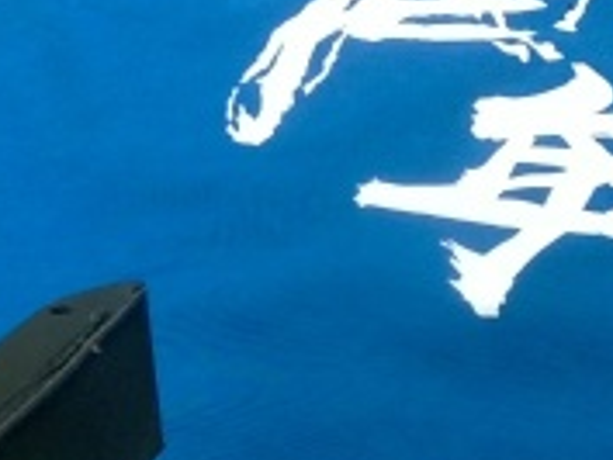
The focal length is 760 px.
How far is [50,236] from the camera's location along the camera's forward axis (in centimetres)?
15.5

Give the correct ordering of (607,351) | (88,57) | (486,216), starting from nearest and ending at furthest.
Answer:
(607,351), (486,216), (88,57)

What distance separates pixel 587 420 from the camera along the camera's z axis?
108 millimetres

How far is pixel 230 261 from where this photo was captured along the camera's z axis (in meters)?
0.14

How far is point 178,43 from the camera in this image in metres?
0.19

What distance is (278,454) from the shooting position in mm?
115

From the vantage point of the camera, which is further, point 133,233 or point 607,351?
point 133,233

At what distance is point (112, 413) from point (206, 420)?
0.145 feet

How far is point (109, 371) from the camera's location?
79mm

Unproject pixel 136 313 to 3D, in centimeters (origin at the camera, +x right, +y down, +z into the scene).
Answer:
(-1.8, 0.9, 8.5)

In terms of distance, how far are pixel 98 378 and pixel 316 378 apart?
5.1 cm

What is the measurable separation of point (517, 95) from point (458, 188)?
28 mm

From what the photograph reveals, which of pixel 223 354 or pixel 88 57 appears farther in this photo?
pixel 88 57

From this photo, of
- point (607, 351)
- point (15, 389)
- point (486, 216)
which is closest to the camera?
point (15, 389)

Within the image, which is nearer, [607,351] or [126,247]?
[607,351]

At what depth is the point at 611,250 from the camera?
4.94 inches

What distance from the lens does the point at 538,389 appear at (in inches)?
4.43

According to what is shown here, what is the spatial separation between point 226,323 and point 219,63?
0.07 metres

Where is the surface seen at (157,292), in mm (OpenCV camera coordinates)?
(-26, 11, 141)

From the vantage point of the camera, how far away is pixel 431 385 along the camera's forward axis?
4.61 inches

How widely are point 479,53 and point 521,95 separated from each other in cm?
1.6

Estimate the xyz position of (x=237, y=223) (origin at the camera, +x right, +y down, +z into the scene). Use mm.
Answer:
(-13, -1, 147)

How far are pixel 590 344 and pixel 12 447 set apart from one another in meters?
0.09
